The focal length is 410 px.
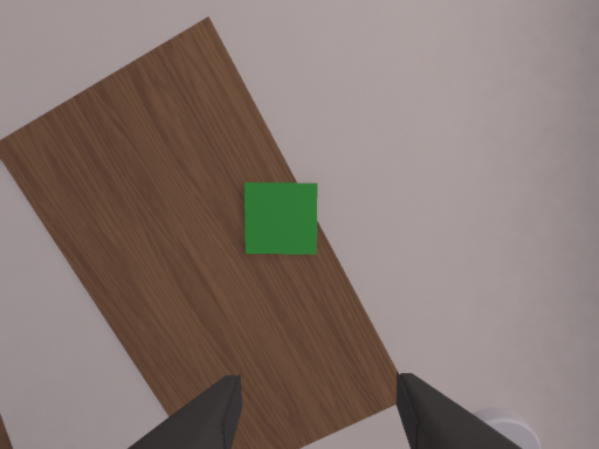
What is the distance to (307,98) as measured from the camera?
408mm

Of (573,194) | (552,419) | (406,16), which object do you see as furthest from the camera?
(552,419)

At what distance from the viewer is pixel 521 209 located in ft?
1.394

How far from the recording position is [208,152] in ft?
1.369

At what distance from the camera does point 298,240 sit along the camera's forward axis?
428mm

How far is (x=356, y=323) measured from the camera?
0.449 m

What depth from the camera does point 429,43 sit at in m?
0.396

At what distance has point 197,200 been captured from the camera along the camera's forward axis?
16.79 inches

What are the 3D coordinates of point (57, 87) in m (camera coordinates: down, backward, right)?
(-0.139, -0.410, -0.244)

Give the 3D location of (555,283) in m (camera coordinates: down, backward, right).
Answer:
(0.064, -0.439, 0.276)

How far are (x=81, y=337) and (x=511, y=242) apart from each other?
0.486m

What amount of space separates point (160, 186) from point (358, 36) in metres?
0.250

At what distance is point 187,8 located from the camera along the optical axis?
39.4cm

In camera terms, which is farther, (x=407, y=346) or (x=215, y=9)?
(x=407, y=346)

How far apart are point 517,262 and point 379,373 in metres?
0.194

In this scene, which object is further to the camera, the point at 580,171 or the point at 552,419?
the point at 552,419

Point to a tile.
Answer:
(281, 218)

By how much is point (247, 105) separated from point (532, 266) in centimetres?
34.5
